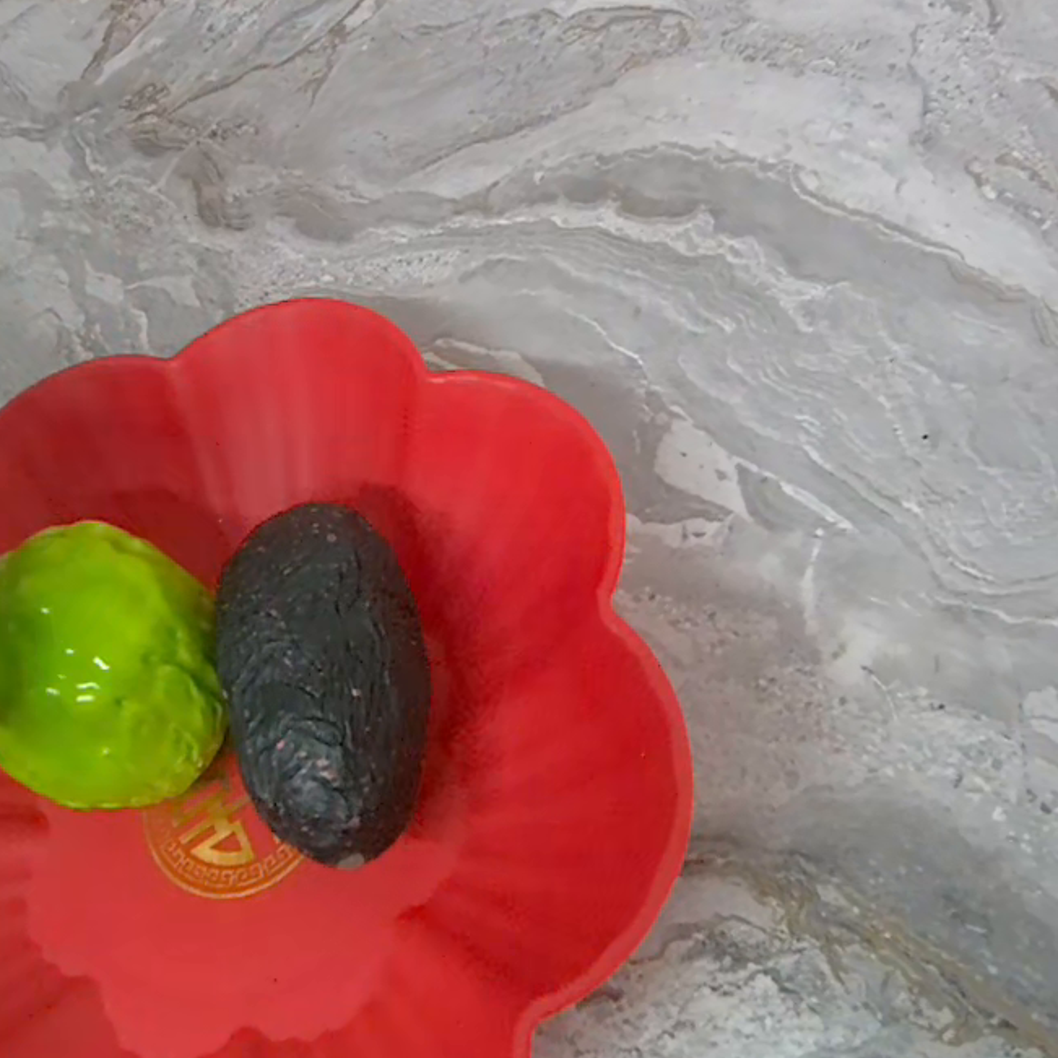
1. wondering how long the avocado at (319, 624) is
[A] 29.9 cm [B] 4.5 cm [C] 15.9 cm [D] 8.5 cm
[D] 8.5 cm
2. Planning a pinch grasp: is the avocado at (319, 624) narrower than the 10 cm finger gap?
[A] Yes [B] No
[A] Yes
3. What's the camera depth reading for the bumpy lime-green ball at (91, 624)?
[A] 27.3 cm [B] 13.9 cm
[A] 27.3 cm
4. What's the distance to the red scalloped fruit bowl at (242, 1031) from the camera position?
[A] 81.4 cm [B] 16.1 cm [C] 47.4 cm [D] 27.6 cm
[D] 27.6 cm
